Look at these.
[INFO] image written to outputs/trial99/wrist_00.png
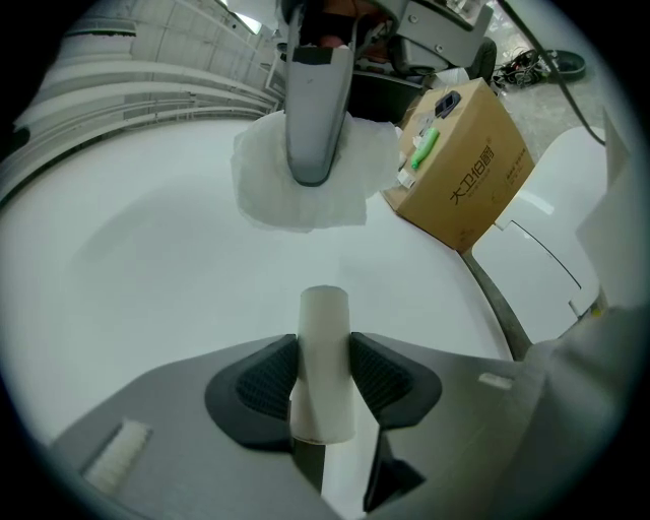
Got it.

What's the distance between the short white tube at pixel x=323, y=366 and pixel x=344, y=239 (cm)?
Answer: 28.5 centimeters
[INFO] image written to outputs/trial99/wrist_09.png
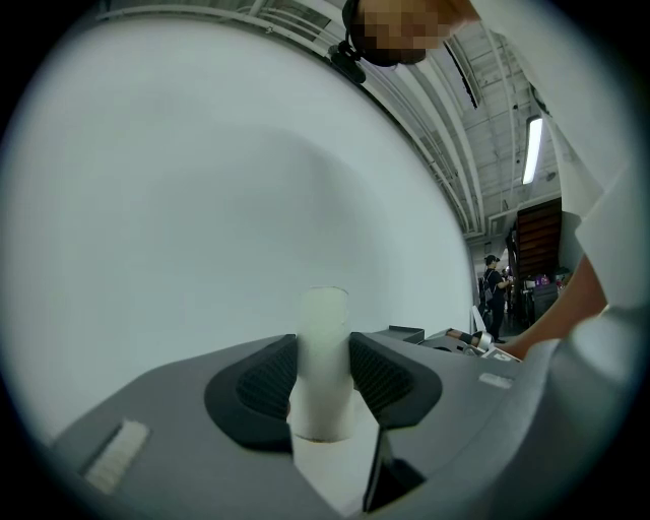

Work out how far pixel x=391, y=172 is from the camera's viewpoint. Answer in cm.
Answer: 56.1 centimeters
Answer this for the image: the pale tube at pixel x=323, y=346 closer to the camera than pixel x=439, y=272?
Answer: Yes
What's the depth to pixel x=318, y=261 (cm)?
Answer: 25.4 centimeters
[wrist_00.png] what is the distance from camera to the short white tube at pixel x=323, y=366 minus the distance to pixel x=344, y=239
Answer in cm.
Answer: -25.4 centimeters
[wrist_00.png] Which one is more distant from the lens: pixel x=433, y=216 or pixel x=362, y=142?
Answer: Pixel x=433, y=216
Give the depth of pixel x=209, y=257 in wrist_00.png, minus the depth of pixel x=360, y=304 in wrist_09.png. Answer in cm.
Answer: -10.1 centimeters
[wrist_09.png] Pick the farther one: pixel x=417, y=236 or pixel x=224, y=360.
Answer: Pixel x=417, y=236
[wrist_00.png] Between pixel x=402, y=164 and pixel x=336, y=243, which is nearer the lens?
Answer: Pixel x=336, y=243
